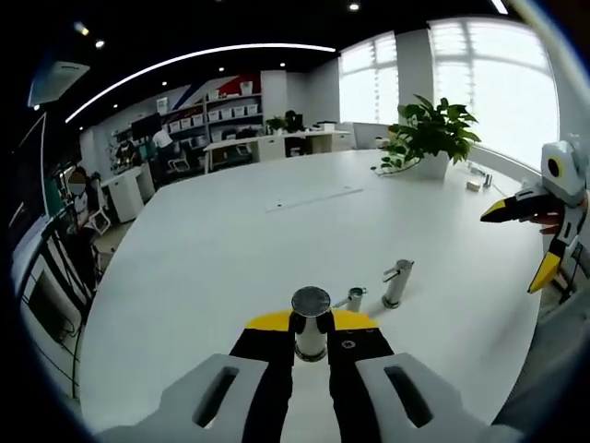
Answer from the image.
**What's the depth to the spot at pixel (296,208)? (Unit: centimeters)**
47.6 cm

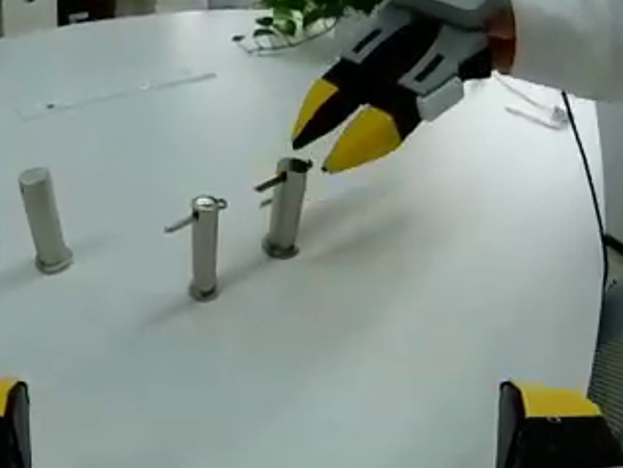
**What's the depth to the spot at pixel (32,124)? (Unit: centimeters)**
37.4 cm

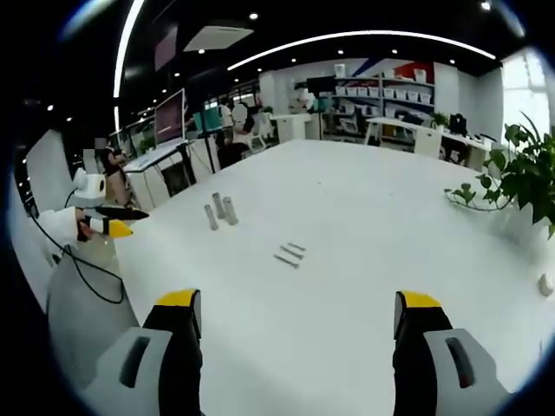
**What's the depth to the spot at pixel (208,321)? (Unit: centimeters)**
21.8 cm

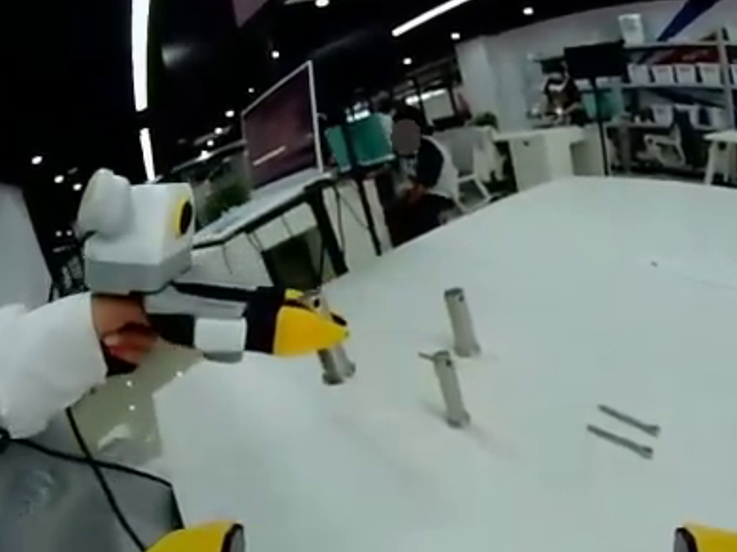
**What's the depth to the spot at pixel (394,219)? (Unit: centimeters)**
265.4 cm

